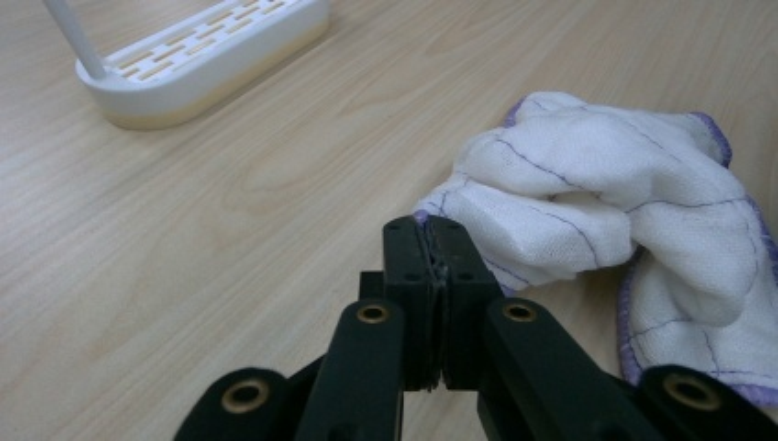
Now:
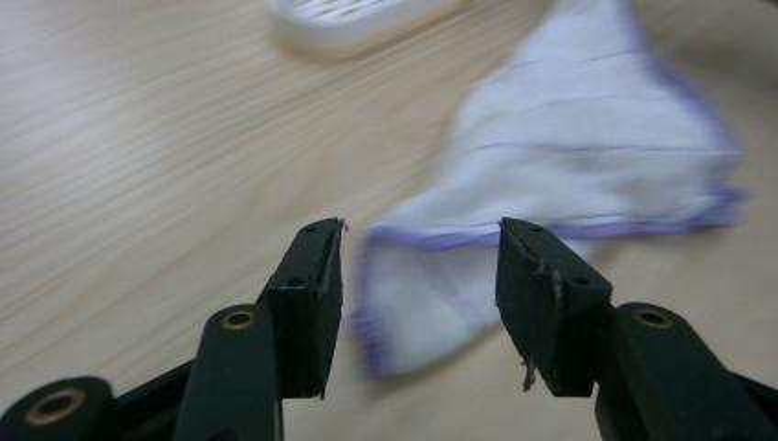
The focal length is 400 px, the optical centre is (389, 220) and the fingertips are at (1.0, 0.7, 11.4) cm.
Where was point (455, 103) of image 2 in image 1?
[323, 148]
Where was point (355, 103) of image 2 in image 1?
[196, 174]
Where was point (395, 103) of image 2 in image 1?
[246, 164]
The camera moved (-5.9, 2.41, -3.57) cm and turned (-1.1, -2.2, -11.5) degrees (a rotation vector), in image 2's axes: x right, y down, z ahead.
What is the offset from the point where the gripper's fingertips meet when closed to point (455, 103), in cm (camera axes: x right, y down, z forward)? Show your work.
In image 1: (323, 148)
Lens distortion: small
With the camera's turn undone = (323, 148) rotated by (1.1, 2.2, 11.5) degrees = (355, 130)
Disparity in x = 355 - 455 = -100 px
Pixels from centre = 355 - 389 = -34 px
Depth = (focal length * move right - pixels from centre * move ahead) / disparity = (400 * (-5.9) - (-34) * (-3.57)) / (-100) = (-2360 - 121.38) / (-100) = -2481.38 / (-100) = 24.8 cm
Right of the camera = (x - centre x) * depth / focal length = (455 - 389) * 24.8 / 400 = 4.1 cm
Down from the camera = (y - centre y) * depth / focal length = (103 - 220) * 24.8 / 400 = -7.3 cm
From the fingertips = (right, down, depth) - fingertips = (4.1, -7.3, 24.8) - (1.0, 0.7, 11.4) = (3.1, -8.0, 13.4) cm
Between the fingers? no
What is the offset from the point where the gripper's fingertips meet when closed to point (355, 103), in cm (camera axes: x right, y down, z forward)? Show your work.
In image 1: (196, 174)
Lens distortion: small
With the camera's turn undone = (196, 174) rotated by (1.1, 2.2, 11.5) degrees = (227, 132)
Disparity in x = 227 - 355 = -128 px
Pixels from centre = 227 - 389 = -162 px
Depth = (focal length * move right - pixels from centre * move ahead) / disparity = (400 * (-5.9) - (-162) * (-3.57)) / (-128) = (-2360 - 578.34) / (-128) = -2938.34 / (-128) = 23.0 cm
Right of the camera = (x - centre x) * depth / focal length = (355 - 389) * 23.0 / 400 = -2.0 cm
Down from the camera = (y - centre y) * depth / focal length = (103 - 220) * 23.0 / 400 = -6.7 cm
From the fingertips = (right, down, depth) - fingertips = (-2.0, -6.7, 23.0) - (1.0, 0.7, 11.4) = (-3.0, -7.4, 11.6) cm
Between the fingers? no
